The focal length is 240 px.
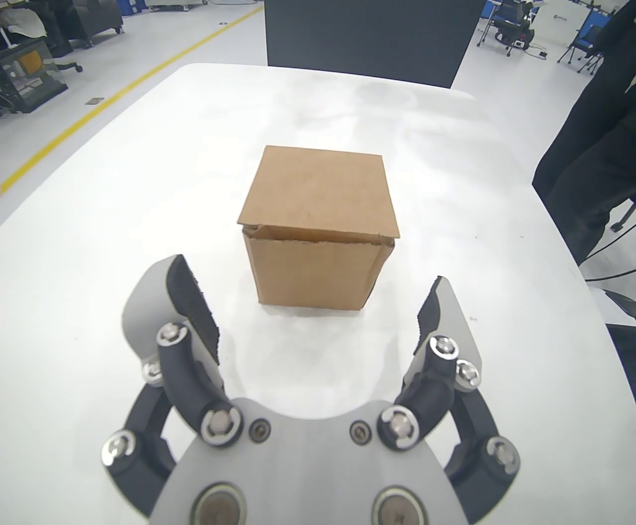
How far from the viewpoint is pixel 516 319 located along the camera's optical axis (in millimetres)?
184

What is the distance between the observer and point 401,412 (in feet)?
0.199

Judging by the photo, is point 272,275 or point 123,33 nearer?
point 272,275

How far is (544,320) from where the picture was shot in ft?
0.603

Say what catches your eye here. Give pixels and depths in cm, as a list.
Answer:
- dark panel [366, 39]: 80.8 cm

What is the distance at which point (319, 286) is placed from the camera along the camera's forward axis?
160 millimetres

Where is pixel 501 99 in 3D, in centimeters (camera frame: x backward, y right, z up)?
(-236.0, 204.3, 178.1)

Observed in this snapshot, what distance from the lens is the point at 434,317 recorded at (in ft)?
0.322

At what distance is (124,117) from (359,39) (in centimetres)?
88.8

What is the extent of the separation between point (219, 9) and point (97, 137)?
6.002 metres

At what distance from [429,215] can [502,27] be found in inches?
246.90

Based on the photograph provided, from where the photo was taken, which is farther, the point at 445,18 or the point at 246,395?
the point at 445,18

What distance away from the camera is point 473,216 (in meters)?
0.253

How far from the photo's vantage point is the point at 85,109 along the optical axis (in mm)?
1702

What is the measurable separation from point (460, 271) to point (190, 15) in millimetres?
5849

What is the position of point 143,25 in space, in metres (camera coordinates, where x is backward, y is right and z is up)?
(-3.291, -2.595, 3.741)

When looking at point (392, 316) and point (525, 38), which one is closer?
point (392, 316)

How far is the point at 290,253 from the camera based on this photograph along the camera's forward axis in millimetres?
133
